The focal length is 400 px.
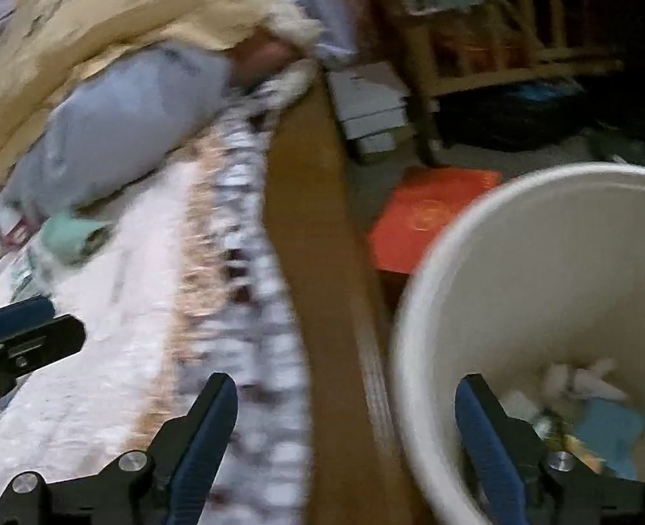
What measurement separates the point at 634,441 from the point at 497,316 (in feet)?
0.72

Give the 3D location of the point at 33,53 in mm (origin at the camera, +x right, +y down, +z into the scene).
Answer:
(-391, -285, 379)

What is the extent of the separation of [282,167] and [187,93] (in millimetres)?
151

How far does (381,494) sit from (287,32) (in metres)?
0.47

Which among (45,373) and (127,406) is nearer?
(127,406)

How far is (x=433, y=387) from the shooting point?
0.598 ft

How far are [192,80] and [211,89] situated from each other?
0.02 m

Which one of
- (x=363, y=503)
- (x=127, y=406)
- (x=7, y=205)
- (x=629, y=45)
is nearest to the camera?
(x=363, y=503)

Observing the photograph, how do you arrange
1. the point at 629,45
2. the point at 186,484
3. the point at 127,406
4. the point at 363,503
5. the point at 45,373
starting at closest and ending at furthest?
1. the point at 186,484
2. the point at 363,503
3. the point at 127,406
4. the point at 45,373
5. the point at 629,45

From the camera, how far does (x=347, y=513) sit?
0.14m

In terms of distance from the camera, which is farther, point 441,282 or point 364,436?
point 441,282

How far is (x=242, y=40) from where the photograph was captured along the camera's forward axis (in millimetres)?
393

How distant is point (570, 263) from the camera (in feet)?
0.86

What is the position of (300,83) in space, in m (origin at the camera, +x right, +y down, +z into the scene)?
(-0.027, -0.213, 0.445)

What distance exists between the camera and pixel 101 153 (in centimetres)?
38.3

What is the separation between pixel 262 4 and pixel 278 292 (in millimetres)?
323

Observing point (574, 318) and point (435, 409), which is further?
point (574, 318)

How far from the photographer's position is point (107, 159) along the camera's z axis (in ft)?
1.28

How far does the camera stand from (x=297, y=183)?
324 mm

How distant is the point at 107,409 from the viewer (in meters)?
0.21

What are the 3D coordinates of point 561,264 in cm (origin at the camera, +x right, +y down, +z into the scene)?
(18.0, 0.0, 26.4)

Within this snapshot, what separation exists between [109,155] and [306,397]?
0.36 metres

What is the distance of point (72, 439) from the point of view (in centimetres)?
20.0
